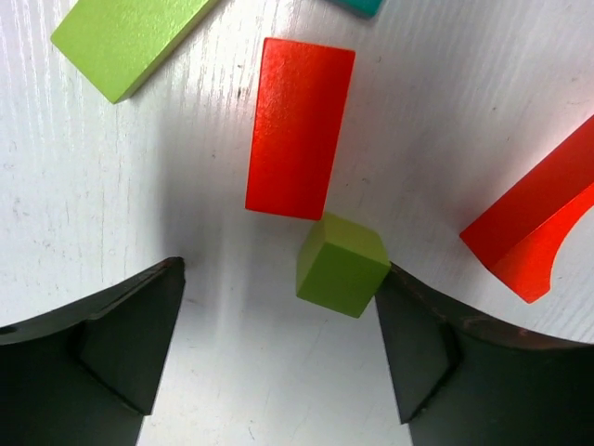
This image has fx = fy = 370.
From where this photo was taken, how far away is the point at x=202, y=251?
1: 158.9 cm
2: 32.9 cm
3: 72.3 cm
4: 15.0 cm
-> 4
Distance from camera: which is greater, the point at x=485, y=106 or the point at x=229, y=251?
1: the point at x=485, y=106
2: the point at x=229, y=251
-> 2
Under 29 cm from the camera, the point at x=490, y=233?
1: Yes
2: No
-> 1
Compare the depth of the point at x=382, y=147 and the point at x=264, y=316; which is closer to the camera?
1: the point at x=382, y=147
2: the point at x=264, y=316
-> 1
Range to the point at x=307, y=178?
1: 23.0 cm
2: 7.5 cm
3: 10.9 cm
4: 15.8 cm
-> 3
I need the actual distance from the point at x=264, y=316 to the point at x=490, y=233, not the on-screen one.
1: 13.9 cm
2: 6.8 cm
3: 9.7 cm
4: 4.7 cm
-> 3
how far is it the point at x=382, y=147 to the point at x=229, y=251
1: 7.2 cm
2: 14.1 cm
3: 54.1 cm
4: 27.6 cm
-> 1
